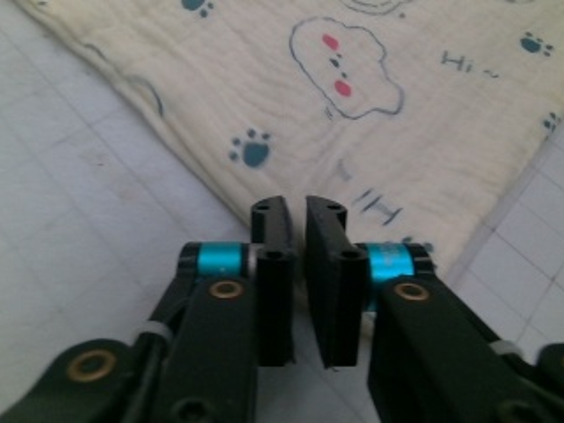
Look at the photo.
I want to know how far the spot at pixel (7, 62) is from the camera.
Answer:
13.1 centimeters
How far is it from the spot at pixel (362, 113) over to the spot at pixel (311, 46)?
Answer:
4.0 centimeters
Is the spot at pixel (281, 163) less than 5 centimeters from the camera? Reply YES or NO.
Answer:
NO
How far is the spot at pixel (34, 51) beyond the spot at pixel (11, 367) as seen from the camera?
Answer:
4.7 centimeters
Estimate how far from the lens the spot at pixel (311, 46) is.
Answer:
16.5 centimeters
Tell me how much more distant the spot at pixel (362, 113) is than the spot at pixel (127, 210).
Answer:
3.8 centimeters
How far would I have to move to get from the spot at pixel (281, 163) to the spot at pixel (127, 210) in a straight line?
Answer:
5.3 centimeters
